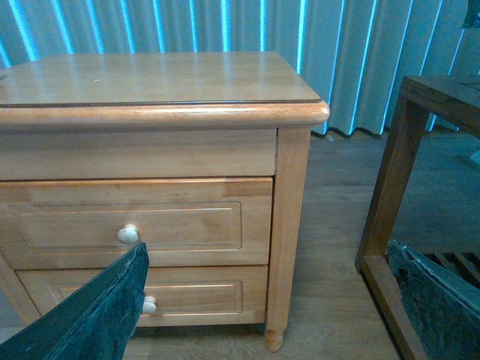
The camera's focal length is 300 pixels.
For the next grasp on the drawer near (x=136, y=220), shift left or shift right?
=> Left.
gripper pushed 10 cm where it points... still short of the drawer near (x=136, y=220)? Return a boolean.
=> True
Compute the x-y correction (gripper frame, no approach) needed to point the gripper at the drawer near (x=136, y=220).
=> 14.6 cm to the left, then 16.8 cm down.
